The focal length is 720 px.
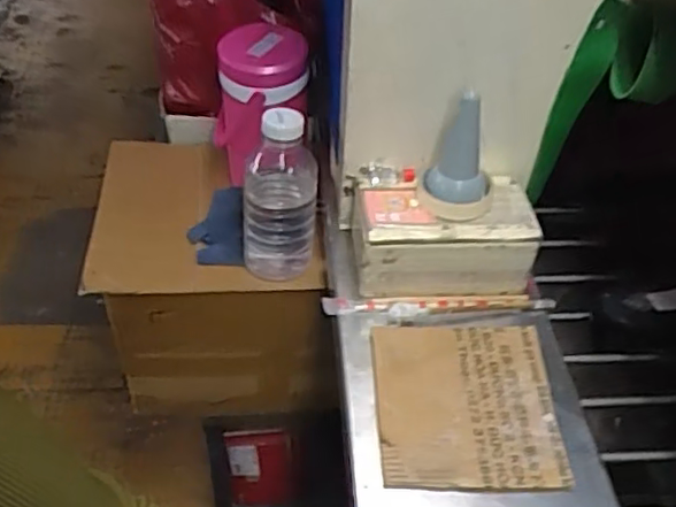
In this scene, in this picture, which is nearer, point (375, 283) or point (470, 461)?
point (470, 461)

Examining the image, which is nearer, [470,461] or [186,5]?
[470,461]

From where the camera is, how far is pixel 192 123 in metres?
1.19

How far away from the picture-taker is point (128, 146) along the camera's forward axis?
3.800ft

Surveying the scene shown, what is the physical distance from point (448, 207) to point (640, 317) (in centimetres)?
25.6

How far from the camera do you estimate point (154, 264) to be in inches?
37.95

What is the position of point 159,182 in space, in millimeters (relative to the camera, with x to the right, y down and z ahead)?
(-277, -110, 1101)

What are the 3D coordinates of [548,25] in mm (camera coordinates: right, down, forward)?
(215, -233, 753)

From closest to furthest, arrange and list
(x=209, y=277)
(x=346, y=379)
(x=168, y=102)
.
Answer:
(x=346, y=379)
(x=209, y=277)
(x=168, y=102)

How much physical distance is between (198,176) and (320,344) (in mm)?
332

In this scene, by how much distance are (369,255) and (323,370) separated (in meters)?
0.34

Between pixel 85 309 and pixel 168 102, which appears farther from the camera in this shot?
pixel 85 309

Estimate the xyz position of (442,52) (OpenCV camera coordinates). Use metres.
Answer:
(0.112, -0.218, 0.793)

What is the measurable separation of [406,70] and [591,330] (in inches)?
14.90

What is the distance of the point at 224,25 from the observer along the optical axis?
1058mm

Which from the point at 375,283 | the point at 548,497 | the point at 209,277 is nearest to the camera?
the point at 548,497

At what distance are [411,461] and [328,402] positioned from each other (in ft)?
1.59

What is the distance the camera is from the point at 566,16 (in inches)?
29.25

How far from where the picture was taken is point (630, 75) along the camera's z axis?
766 millimetres

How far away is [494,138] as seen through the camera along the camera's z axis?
2.803 feet

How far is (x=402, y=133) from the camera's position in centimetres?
84.5

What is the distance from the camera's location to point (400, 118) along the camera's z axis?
0.84 m

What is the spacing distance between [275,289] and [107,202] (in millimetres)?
294
